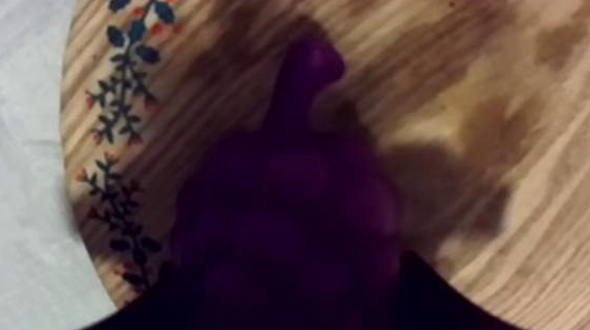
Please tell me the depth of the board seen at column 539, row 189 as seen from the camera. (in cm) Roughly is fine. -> 13 cm
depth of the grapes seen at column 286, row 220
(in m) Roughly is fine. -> 0.09 m
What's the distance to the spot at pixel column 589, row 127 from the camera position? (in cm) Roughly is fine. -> 12 cm
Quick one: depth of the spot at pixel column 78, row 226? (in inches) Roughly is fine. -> 5 in
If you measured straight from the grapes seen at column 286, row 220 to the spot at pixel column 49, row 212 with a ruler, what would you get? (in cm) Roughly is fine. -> 11 cm
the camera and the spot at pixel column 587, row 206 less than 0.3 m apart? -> yes
